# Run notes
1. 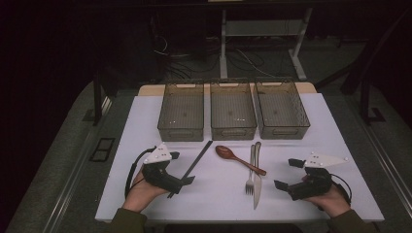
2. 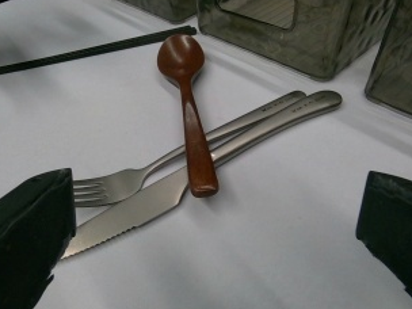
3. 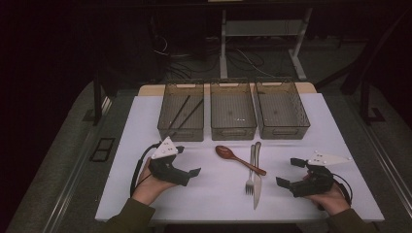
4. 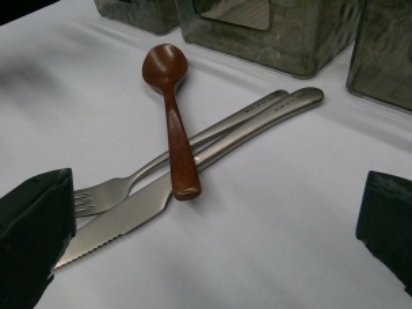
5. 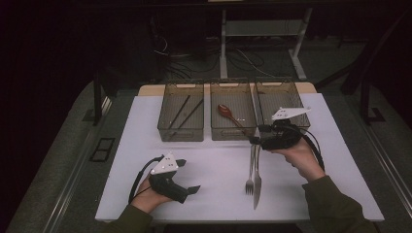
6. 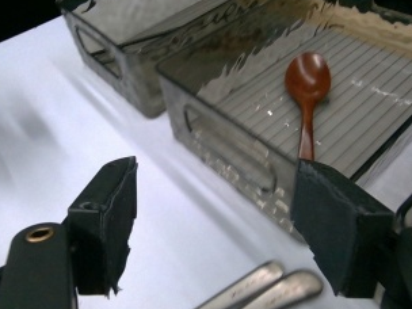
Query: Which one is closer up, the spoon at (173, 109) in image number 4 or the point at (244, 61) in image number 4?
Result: Should be the spoon at (173, 109) in image number 4.
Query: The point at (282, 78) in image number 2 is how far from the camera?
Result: Somewhere near 23.9 cm.
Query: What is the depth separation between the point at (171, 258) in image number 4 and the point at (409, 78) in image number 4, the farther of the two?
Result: By about 3.1 cm.
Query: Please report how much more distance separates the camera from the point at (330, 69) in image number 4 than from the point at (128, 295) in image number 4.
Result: Around 9.4 cm deeper.
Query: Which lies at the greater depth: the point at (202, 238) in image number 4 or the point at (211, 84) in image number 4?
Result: The farther one is the point at (211, 84) in image number 4.
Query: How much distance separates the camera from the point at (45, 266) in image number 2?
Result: Its depth is about 6.6 cm.
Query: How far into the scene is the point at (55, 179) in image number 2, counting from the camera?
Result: I'd say 7.0 cm.
